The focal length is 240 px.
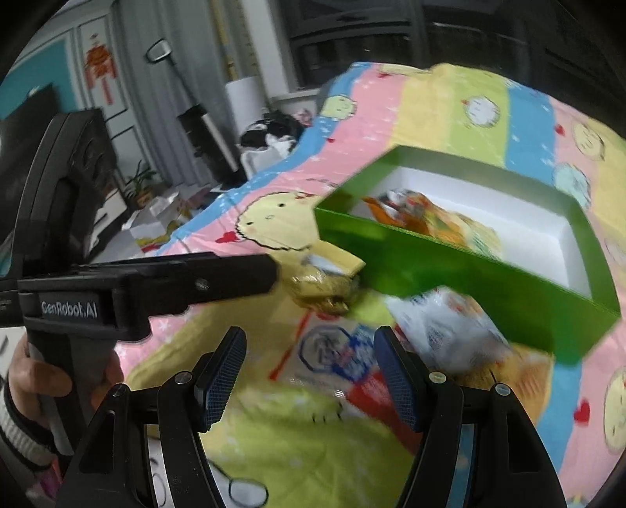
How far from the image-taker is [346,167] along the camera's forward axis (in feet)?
1.34

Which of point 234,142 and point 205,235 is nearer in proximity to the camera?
point 205,235

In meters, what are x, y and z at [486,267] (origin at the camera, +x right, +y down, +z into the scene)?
(0.110, 0.000, 0.122)

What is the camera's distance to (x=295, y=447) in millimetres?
126

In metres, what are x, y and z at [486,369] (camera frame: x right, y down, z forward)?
(0.112, 0.065, 0.114)

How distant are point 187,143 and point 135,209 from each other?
2.476 ft

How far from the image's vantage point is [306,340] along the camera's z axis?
17.9 centimetres

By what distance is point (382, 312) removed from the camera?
197 millimetres

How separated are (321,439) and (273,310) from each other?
12.2cm

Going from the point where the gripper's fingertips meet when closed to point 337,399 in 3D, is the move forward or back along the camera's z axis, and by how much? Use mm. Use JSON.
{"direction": "forward", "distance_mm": 21}

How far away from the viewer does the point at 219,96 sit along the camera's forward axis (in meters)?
1.06

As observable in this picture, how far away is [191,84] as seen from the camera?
1.05 metres

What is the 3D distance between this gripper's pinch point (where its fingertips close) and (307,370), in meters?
0.05

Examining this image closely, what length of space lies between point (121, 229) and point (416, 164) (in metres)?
2.14

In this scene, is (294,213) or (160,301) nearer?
(160,301)

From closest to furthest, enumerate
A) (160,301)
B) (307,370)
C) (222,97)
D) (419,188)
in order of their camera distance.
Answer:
(160,301)
(307,370)
(419,188)
(222,97)

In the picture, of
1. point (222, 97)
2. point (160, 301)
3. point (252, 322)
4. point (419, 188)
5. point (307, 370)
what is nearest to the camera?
point (160, 301)

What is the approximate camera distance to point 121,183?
154.3 cm

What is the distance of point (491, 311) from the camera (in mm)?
138

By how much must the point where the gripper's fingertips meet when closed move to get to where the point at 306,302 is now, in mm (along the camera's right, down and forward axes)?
(-4, -9, 60)

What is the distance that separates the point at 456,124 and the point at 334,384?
0.51m

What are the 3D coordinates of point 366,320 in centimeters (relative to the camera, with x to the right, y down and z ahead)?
(4.6, 4.4, 19.3)

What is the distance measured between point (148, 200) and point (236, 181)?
1105mm

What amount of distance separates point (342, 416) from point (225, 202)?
0.35m

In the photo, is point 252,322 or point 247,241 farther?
point 247,241

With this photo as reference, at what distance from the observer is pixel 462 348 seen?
11.2 centimetres

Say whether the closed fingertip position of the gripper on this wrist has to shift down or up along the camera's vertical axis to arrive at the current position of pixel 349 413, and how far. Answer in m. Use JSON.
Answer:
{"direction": "down", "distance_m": 0.063}
